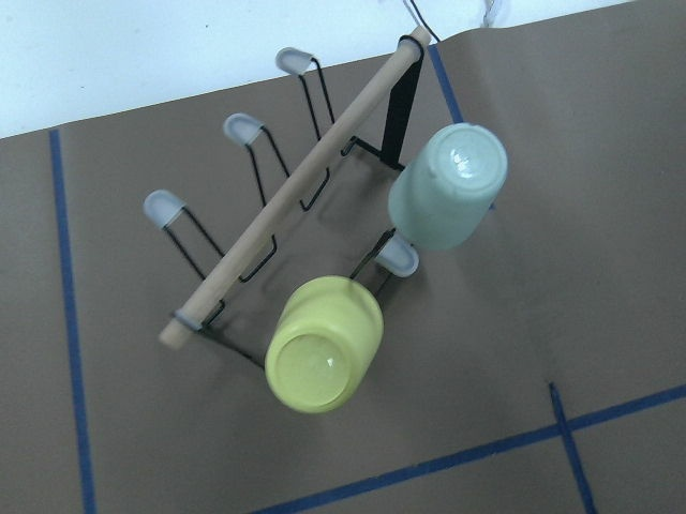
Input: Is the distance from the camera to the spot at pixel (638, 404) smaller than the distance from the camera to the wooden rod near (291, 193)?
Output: no
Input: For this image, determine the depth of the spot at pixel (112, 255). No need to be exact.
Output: 46 cm
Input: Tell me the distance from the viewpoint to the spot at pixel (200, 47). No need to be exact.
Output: 66 cm
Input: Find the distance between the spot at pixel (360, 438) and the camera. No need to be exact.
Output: 43 cm
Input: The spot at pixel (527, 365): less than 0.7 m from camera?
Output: yes
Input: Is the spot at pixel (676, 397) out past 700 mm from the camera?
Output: no
